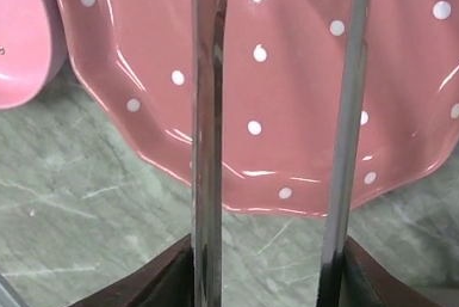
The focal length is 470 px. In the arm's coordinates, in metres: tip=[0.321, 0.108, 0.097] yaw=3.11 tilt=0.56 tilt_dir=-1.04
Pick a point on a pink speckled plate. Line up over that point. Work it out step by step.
Pink speckled plate: pixel (448, 18)
Where the gripper would land: (325, 165)
Gap right in the picture ~ 0.045 m
Gap up in the picture ~ 0.063 m
Picture right, in the arm's axes = (cos(yaw), sin(yaw)) = (cos(3.11), sin(3.11)) = (-1.000, 0.032)
Picture up, in the arm's axes = (-sin(yaw), cos(yaw)) = (-0.032, -1.000)
Move = gap right * picture right + gap up * picture up = 0.045 * (-1.000, 0.032) + 0.063 * (-0.032, -1.000) = (-0.047, -0.062) m
Target = tip + move = (0.321, 0.108) + (-0.047, -0.062) = (0.274, 0.046) m
Length of the move = sqrt((-0.047)**2 + (-0.062)**2) = 0.078 m
Lined up to begin with (within 0.02 m)? 0.078 >= 0.02, so no
